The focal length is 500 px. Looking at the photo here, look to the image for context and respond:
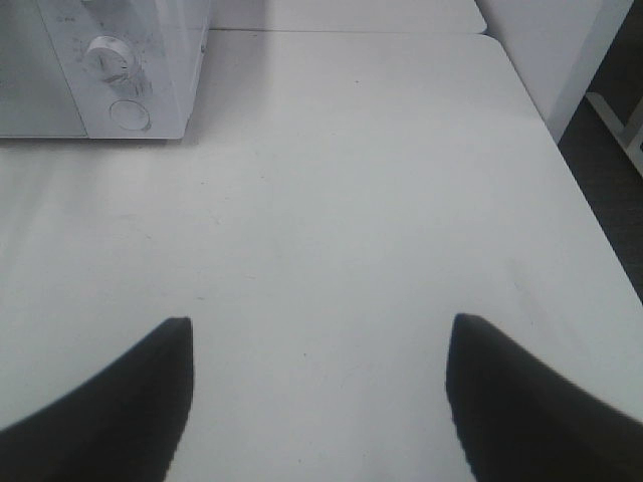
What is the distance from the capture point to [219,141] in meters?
0.534

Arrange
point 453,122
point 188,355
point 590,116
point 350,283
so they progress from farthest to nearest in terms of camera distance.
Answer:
point 590,116, point 453,122, point 350,283, point 188,355

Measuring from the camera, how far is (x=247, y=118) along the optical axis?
56.1 centimetres

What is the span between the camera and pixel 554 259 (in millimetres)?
445

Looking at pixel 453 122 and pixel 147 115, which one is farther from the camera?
pixel 453 122

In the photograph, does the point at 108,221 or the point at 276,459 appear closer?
the point at 276,459

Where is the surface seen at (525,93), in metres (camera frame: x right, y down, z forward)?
(0.248, -0.155, 0.614)

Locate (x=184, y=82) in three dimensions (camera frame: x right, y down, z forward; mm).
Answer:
(-137, -138, 503)

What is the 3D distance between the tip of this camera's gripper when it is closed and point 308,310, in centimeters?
28.3

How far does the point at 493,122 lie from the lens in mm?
576

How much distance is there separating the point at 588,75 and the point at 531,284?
10.36 inches

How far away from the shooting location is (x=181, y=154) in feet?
1.698

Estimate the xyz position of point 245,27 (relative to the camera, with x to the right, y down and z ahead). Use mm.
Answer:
(-104, -265, 691)

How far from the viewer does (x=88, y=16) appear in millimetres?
408

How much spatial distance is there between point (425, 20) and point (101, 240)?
536 millimetres

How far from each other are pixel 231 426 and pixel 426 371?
0.143 meters

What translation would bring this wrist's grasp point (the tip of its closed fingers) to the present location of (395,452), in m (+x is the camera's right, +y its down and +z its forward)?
(0.048, 0.121, 0.211)

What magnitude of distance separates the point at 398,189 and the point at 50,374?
0.332m

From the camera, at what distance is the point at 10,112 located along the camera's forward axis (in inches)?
18.76

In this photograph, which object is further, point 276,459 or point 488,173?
point 488,173

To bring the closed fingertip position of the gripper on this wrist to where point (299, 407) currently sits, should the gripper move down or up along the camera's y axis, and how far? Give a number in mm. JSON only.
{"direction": "down", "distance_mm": 98}

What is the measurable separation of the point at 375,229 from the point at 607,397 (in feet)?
0.715

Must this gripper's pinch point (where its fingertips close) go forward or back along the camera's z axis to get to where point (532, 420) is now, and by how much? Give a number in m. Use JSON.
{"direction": "back", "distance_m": 0.039}

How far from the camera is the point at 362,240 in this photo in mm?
450

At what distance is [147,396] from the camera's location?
9.0 cm

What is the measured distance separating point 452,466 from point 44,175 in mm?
439

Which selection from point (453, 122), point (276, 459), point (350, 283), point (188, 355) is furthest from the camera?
point (453, 122)
